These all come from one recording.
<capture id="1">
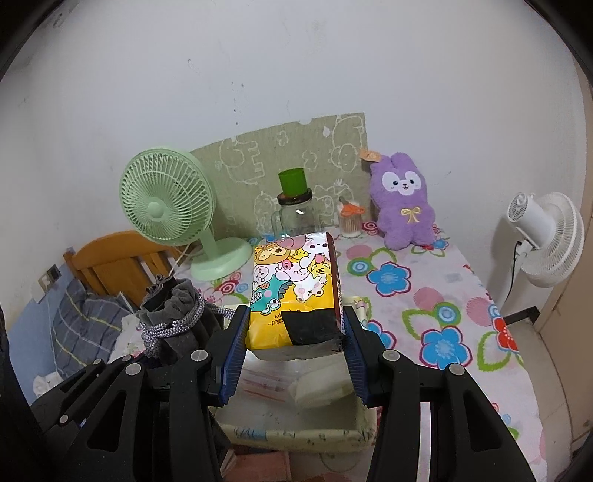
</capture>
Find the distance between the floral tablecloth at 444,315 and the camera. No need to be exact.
Its depth is about 284 mm.

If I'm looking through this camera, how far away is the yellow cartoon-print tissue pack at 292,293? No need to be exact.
Around 113 mm.

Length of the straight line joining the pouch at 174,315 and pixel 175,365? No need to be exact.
42 mm

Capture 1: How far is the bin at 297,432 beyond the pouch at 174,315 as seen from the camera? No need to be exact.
About 30 mm.

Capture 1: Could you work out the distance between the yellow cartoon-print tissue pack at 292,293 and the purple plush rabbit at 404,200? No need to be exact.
The distance is about 403 mm.

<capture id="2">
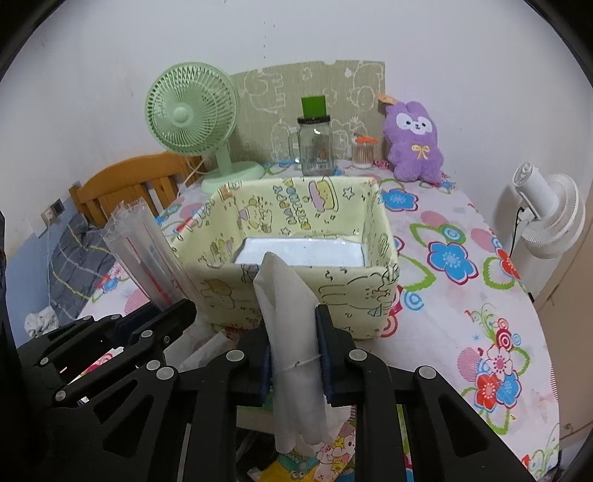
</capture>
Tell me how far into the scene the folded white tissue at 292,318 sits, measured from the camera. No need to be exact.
The camera is 88 mm from the folded white tissue at 292,318.

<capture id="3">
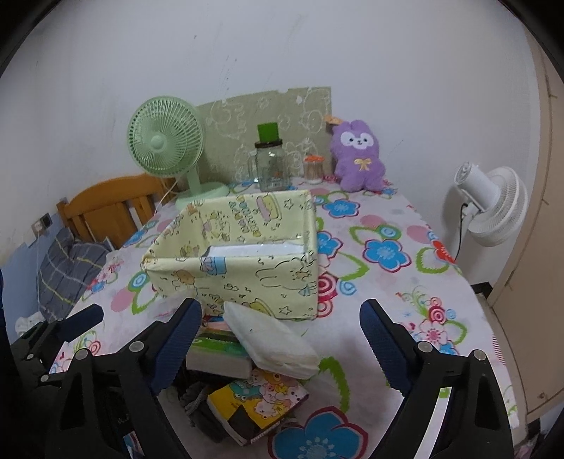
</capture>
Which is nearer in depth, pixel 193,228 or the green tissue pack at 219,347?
Closer: the green tissue pack at 219,347

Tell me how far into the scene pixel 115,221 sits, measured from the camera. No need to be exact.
It's 797 mm away.

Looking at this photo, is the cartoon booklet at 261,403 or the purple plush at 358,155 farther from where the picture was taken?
The purple plush is the more distant one.

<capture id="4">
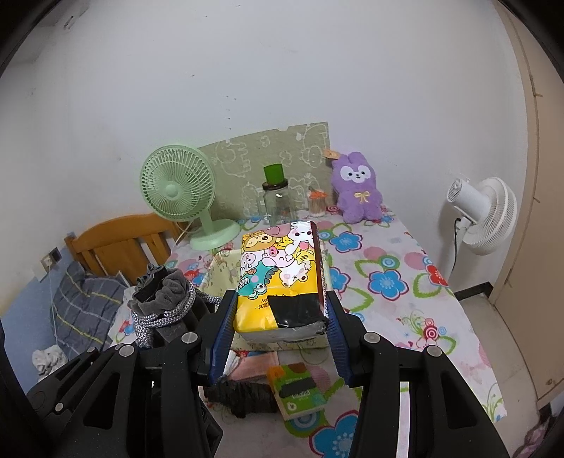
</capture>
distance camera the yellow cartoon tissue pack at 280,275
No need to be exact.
Close to 115 mm.

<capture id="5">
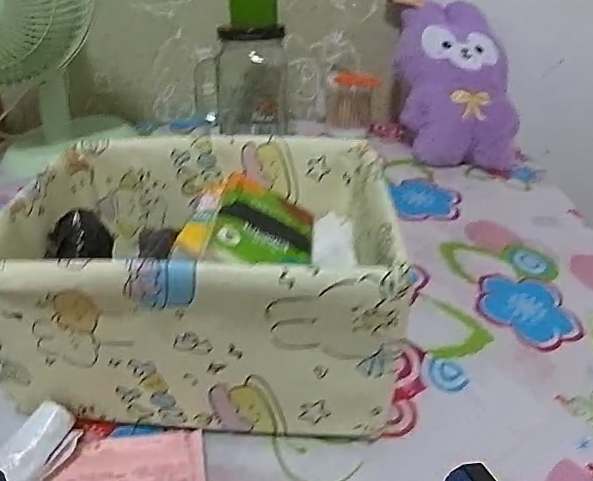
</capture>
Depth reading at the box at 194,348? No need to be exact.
Maybe 211 mm.

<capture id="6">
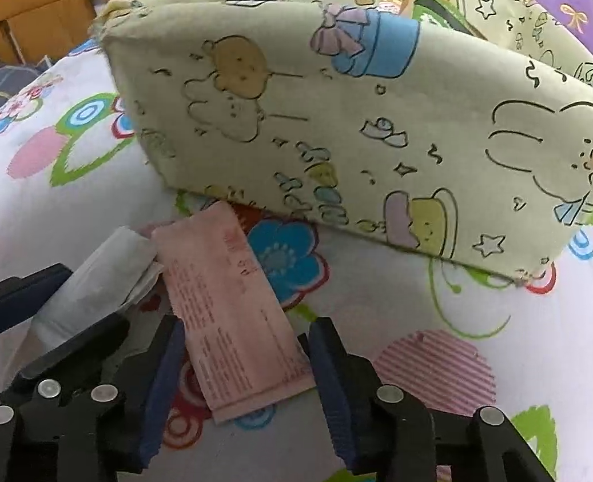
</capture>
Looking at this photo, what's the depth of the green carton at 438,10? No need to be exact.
Its depth is about 115 mm.

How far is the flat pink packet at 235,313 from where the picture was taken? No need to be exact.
Somewhere near 127 mm.

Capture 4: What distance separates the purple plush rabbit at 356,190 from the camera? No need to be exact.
Depth: 561 mm.

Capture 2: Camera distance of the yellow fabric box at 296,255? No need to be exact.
Depth: 289 mm.

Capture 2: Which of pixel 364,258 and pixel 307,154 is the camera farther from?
Pixel 307,154, it's more distant.

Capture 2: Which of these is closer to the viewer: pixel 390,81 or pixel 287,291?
The closer one is pixel 287,291.

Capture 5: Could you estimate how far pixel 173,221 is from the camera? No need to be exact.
Looks like 340 mm.

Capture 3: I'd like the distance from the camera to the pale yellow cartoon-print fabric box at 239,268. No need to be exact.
I'd estimate 196 mm.

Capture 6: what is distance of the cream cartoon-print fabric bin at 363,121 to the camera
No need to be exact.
Roughly 101 mm from the viewpoint.

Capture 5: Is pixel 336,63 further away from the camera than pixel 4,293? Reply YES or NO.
YES

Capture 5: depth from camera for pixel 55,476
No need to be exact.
It's about 202 mm away.

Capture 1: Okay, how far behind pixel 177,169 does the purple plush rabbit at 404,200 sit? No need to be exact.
Close to 82 mm.

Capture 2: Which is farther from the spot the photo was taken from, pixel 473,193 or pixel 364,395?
Pixel 473,193.

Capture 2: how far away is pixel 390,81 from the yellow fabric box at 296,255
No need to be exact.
Around 511 mm, point to point.

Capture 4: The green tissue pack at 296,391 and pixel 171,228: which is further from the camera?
My answer is pixel 171,228.

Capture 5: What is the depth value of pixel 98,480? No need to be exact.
I'd say 203 mm.

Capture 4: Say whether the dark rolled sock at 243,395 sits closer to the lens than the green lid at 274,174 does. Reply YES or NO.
YES

